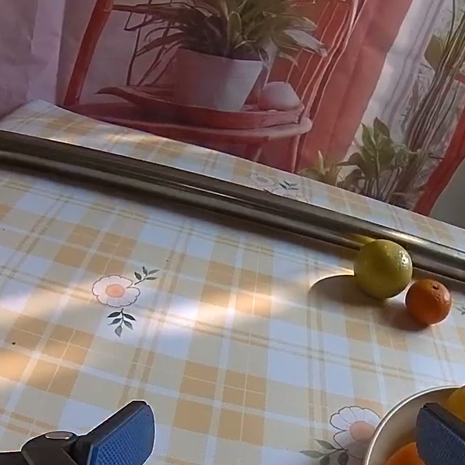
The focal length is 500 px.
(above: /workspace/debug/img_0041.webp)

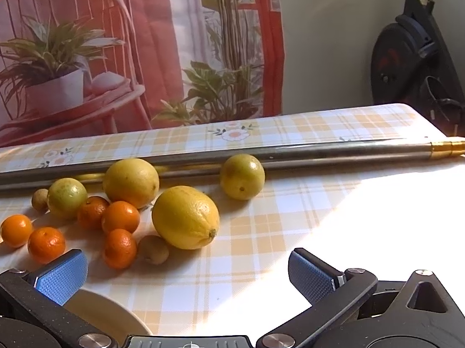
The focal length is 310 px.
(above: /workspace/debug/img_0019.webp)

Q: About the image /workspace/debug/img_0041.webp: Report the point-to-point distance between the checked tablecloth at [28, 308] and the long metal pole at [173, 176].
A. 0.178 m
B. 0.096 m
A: A. 0.178 m
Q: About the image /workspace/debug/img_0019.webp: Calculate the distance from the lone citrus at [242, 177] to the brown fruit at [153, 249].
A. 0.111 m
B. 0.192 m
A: A. 0.111 m
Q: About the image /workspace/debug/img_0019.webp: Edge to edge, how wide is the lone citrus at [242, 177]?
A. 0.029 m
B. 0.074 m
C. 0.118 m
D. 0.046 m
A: D. 0.046 m
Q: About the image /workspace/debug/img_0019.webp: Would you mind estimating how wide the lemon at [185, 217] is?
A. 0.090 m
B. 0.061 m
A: B. 0.061 m
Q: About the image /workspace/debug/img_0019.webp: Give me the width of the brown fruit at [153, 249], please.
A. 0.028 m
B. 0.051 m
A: A. 0.028 m
